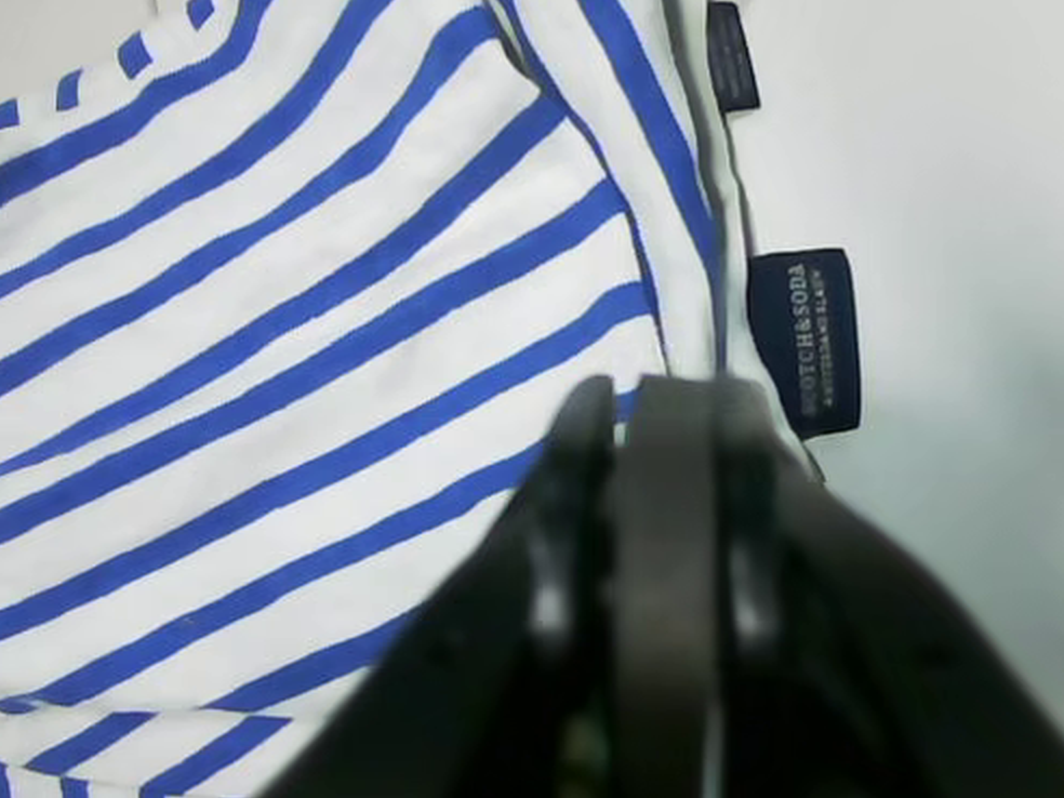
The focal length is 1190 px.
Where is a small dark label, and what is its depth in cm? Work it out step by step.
Pixel: (801, 284)
Edge pixels: (796, 251), (811, 436)
Span in the image = sqrt((811 - 796)^2 + (436 - 251)^2) = 186 px
Real span ≈ 3.2 cm
Distance from the camera = focal length * real span / span in the image = 1190 * 3.2 / 186 = 20.5 cm
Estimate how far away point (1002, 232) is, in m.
0.199
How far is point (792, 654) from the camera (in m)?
0.091
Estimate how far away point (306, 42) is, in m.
0.228
